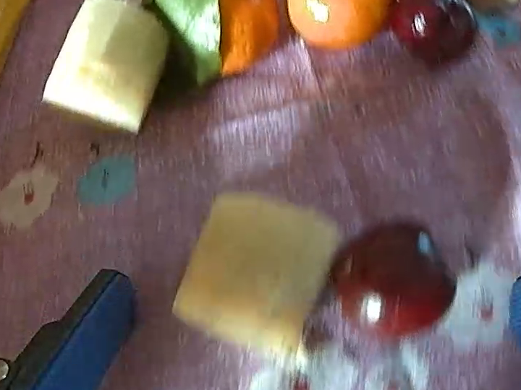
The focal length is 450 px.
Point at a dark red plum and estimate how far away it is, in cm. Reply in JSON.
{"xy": [392, 281], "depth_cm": 9.2}
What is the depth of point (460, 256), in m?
0.113
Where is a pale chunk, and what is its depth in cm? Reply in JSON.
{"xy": [106, 64], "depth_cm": 10.6}
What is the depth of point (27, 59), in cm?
14.9
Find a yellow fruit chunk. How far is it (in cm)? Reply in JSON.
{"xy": [255, 266], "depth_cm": 8.8}
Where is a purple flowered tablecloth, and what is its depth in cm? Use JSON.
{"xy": [399, 122], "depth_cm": 13.4}
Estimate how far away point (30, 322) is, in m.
0.101
